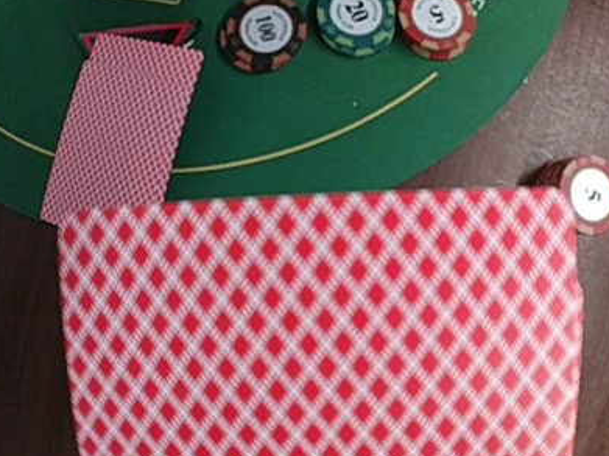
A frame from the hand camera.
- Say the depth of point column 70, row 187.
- 255 mm
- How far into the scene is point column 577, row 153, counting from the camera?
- 259 mm
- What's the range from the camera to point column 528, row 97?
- 260 mm
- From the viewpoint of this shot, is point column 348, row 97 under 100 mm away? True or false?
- false
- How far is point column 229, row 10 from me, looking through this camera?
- 260 mm
